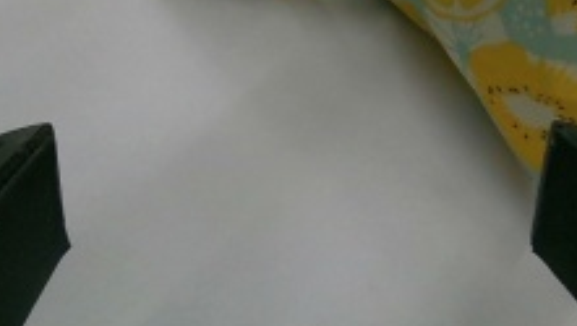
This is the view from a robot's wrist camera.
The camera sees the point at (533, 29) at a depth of 171 mm.
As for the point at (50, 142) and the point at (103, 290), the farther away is the point at (103, 290).
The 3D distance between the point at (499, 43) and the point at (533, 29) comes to 12 mm.
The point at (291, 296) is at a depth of 188 mm.
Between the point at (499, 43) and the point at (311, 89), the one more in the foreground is the point at (499, 43).
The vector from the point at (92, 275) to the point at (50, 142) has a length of 99 mm.
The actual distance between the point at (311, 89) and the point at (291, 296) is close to 79 mm.
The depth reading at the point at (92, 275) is 178 mm.
